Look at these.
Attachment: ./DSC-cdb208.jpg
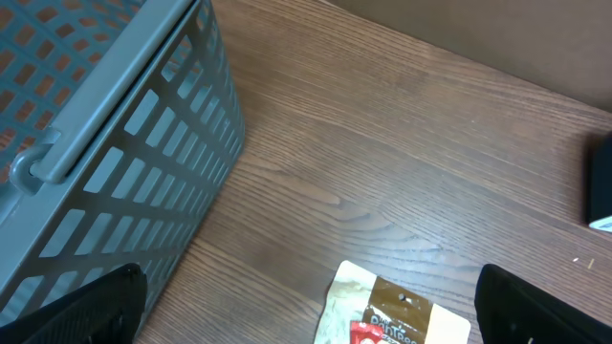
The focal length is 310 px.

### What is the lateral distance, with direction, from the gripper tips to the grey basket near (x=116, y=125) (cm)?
left by 9.7

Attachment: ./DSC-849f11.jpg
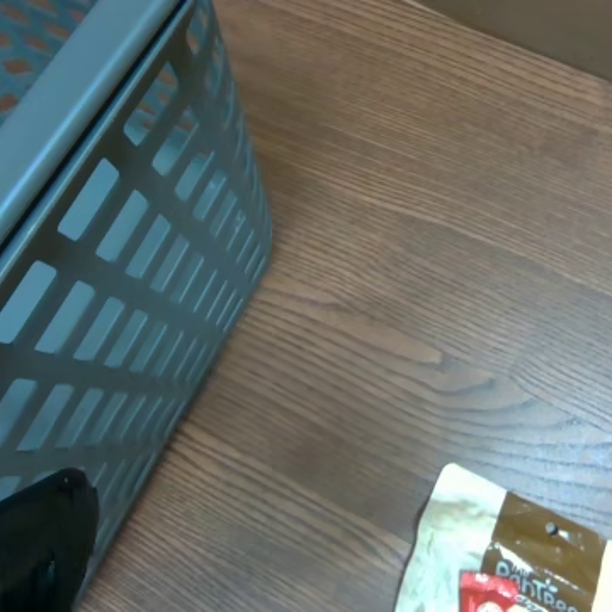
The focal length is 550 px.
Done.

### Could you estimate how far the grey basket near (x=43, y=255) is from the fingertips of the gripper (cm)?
13.6

